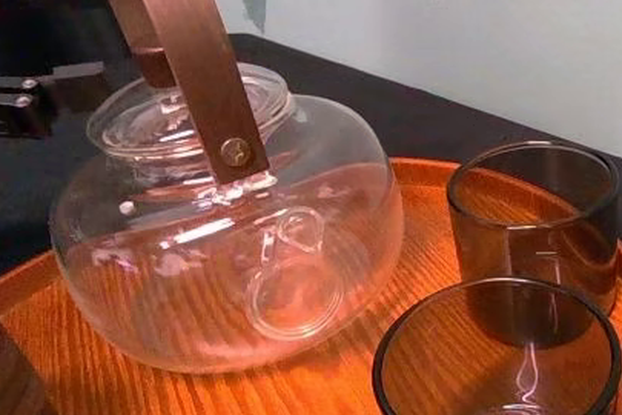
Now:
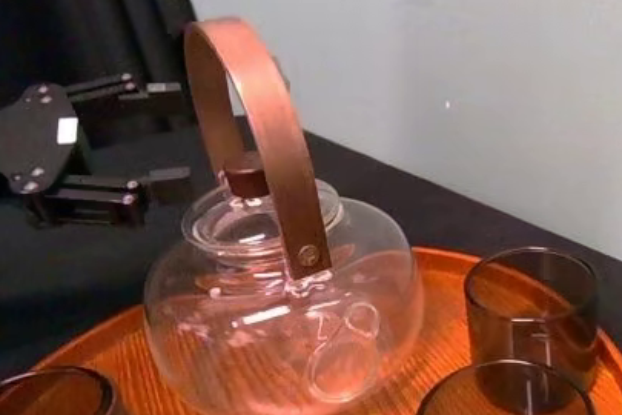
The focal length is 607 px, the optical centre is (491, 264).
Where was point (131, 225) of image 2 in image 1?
[34, 135]
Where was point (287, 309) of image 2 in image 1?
[225, 224]
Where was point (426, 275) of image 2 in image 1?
[410, 189]
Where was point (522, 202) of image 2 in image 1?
[526, 107]
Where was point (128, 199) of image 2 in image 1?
[23, 101]
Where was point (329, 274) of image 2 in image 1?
[270, 178]
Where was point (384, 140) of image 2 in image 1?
[370, 49]
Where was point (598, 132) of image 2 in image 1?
[612, 10]
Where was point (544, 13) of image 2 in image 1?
out of view
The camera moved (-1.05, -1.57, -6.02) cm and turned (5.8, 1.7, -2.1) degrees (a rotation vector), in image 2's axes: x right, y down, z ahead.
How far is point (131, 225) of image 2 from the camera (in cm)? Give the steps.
Same point in image 1: (34, 135)
Lens distortion: small
Corrected for the turn = (34, 135) rotated by (-5.8, -1.7, 2.1) degrees = (18, 179)
Shift in x = 18 - 131 = -113 px
Pixels from centre = 18 - 491 = -473 px
Depth = (focal length * move right - pixels from centre * move ahead) / shift = (607 * (-1.05) - (-473) * (-6.02)) / (-113) = (-637.35 - 2847.46) / (-113) = -3484.81 / (-113) = 30.8 cm
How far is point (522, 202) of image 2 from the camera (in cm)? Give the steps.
Same point in image 1: (526, 107)
Lens distortion: small
Corrected for the turn = (526, 107) rotated by (-5.8, -1.7, 2.1) degrees = (512, 172)
Shift in y = 172 - 202 = -30 px
Pixels from centre = 172 - 264 = -92 px
Depth = (focal length * move down - pixels from centre * move ahead) / shift = (607 * (-1.57) - (-92) * (-6.02)) / (-30) = (-952.99 - 553.84) / (-30) = -1506.83 / (-30) = 50.2 cm
